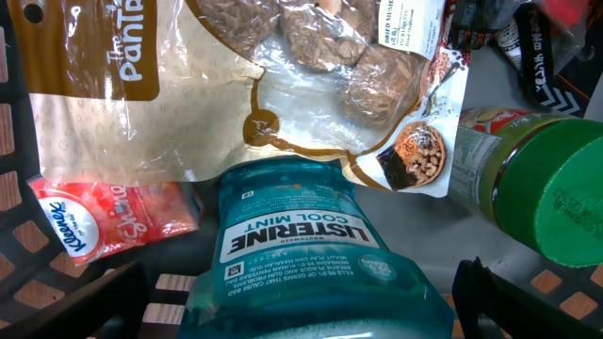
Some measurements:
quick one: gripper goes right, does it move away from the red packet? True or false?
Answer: True
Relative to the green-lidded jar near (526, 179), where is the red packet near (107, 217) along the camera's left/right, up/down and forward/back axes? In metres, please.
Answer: Left: 0.201 m, down: 0.021 m, forward: 0.027 m
